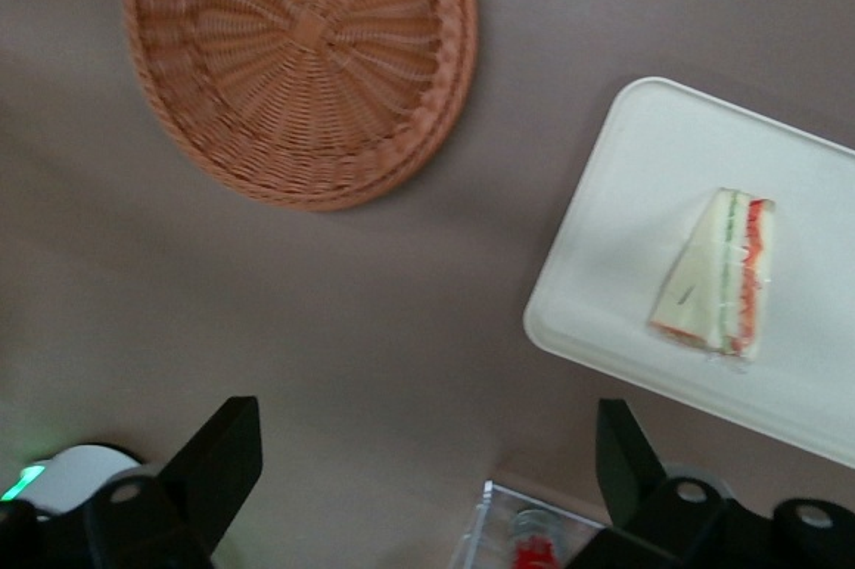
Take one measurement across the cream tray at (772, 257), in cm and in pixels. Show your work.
Physical size ≈ 27.0 cm
Opposite edges: (712, 415), (818, 138)
Apparent size = √((818 − 712)² + (415 − 138)²) = 297 px
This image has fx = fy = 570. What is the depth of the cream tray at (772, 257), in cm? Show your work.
Distance = focal length × physical size ÷ apparent size = 570 × 27.0 ÷ 297 = 51.8 cm
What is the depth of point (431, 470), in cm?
60.3
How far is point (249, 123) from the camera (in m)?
0.52
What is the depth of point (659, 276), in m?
0.52
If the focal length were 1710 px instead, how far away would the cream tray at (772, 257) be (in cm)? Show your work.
Distance = focal length × physical size ÷ apparent size = 1710 × 27.0 ÷ 297 = 155.5 cm
